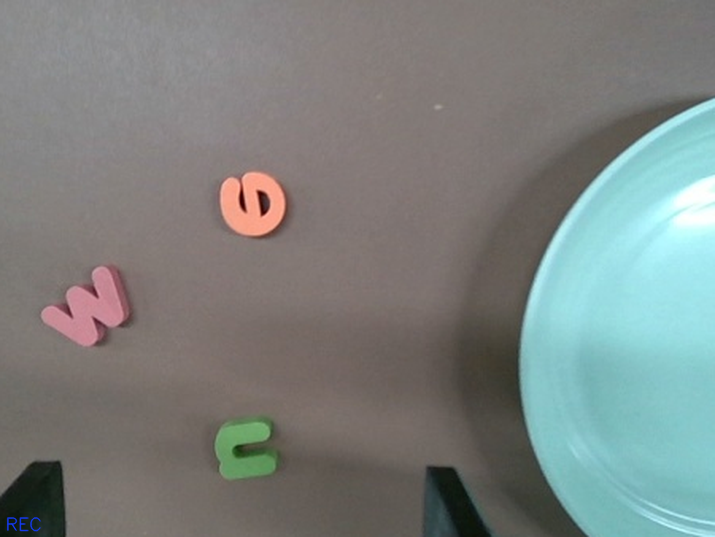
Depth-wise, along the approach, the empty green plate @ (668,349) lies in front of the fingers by 8.1 cm.
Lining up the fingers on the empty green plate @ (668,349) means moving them 16.3 cm right and 1.4 cm up.
